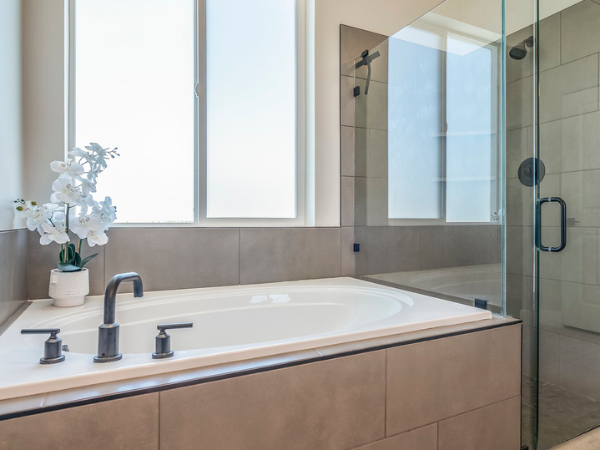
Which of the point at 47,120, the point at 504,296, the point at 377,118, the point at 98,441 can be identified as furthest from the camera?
the point at 377,118

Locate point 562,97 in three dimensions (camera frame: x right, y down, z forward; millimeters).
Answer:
(1169, -570, 1780)

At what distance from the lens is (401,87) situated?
7.28 feet

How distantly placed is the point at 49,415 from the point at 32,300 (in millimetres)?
1168

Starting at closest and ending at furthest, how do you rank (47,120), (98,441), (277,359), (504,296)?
(98,441)
(277,359)
(504,296)
(47,120)

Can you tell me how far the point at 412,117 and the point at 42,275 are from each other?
6.07 ft

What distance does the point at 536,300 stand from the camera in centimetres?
165

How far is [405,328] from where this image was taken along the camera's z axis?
4.51 feet

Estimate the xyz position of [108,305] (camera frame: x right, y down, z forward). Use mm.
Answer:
(-470, 201, 1104)

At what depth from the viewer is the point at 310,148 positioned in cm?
248

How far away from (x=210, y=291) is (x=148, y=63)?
1174mm

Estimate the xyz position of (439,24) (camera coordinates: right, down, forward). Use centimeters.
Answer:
(67, -97, 198)

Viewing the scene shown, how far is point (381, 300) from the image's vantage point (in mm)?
1993

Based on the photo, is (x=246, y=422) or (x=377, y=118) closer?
(x=246, y=422)

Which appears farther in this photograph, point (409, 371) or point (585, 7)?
point (585, 7)

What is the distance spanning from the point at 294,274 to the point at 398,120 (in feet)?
3.34

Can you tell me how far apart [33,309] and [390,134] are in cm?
182

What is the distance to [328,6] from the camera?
246 cm

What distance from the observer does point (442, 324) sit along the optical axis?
144 cm

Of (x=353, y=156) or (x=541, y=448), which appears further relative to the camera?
(x=353, y=156)

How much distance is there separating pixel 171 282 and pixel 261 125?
986 mm

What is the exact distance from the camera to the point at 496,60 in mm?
1611

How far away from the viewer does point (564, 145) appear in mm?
1786
